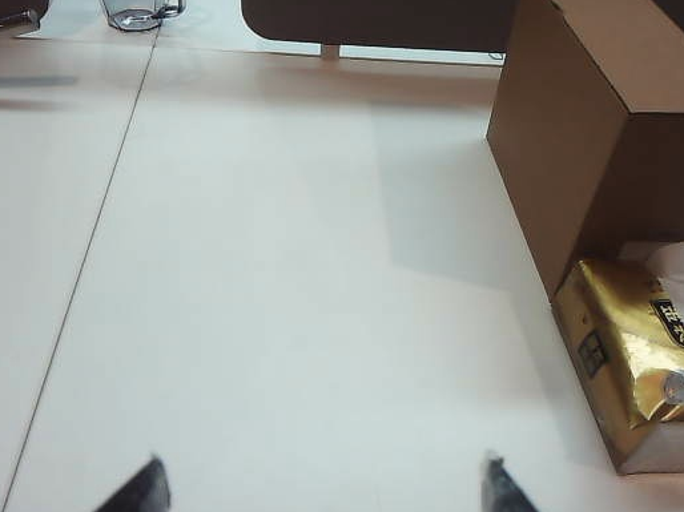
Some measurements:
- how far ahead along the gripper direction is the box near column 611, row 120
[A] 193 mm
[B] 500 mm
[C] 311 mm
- C
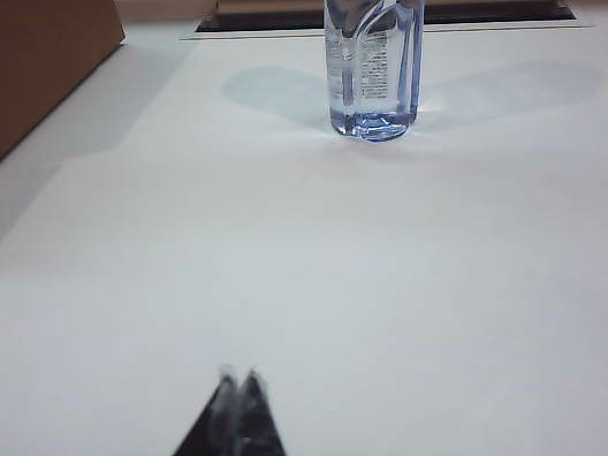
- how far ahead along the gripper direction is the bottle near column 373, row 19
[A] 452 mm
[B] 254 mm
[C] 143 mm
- B
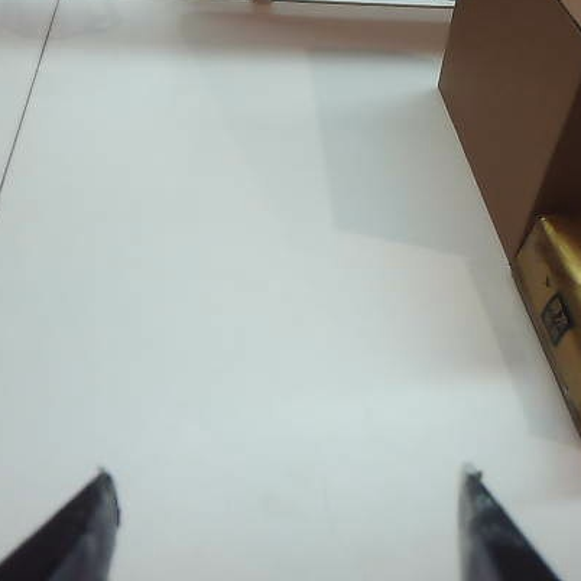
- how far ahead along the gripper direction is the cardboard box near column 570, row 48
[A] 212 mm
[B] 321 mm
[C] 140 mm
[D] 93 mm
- B
